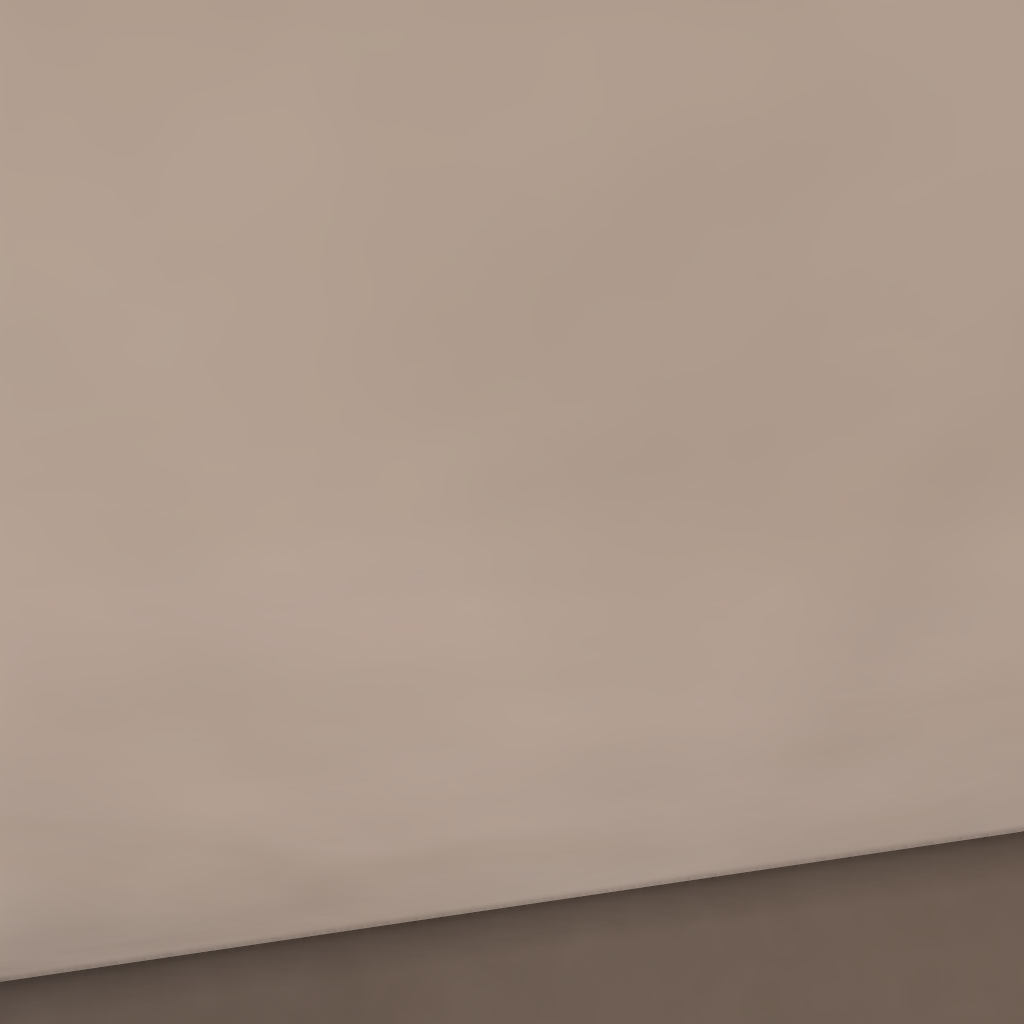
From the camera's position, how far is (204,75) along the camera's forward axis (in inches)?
4.41

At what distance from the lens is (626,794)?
469mm

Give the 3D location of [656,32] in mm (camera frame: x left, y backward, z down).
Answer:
(-20, -114, -68)

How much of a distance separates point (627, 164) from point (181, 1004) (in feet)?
2.975

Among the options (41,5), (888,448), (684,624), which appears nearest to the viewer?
(41,5)

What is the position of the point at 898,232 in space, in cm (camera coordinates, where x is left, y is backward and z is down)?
(-7.1, -14.8, -5.1)

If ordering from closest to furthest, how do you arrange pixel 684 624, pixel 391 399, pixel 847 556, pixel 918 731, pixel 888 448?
pixel 391 399
pixel 888 448
pixel 847 556
pixel 684 624
pixel 918 731

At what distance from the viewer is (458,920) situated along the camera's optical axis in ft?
2.560

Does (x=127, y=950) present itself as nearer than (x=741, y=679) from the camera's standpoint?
No

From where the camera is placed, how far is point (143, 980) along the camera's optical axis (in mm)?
798

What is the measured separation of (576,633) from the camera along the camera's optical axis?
27.7 cm

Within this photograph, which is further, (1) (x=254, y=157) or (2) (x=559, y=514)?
(2) (x=559, y=514)

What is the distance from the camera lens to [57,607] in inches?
8.87

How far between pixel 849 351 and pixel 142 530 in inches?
6.71

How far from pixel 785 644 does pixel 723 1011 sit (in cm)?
56.2

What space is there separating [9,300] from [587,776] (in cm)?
36.1

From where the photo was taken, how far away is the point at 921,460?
0.695ft

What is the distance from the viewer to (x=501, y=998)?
739 millimetres

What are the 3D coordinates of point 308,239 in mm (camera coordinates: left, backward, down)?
(34, -136, -46)

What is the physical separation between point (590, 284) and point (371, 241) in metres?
0.041

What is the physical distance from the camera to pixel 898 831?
67.0 centimetres

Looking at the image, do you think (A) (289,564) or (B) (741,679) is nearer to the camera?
(A) (289,564)

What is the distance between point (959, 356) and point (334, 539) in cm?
15.5
